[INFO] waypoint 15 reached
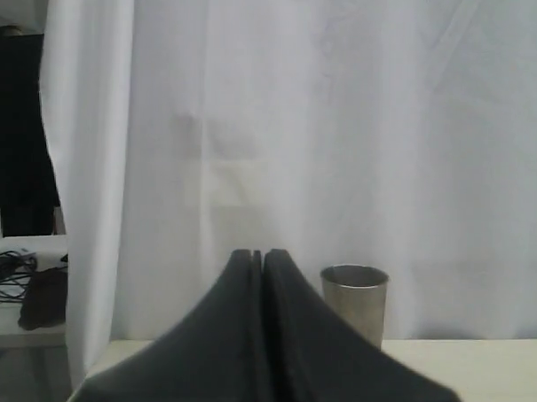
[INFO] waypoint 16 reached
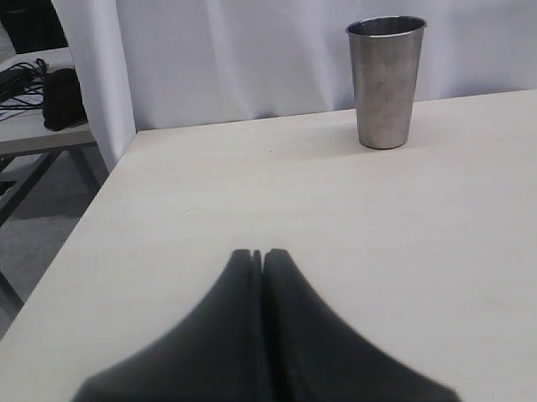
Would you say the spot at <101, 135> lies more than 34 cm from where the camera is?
yes
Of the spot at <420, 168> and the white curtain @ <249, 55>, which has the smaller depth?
the spot at <420, 168>
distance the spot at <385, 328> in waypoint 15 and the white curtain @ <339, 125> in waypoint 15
about 33.8 cm
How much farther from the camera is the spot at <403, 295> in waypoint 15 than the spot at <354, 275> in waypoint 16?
33.4 cm
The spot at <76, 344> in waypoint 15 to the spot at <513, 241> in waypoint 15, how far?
about 68.4 cm
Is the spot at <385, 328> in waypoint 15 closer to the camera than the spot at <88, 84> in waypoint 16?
no
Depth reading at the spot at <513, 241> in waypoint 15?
about 69.6 cm
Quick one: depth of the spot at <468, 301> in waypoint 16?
about 34.1 cm
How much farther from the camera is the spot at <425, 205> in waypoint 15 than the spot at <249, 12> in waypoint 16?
10.5 cm
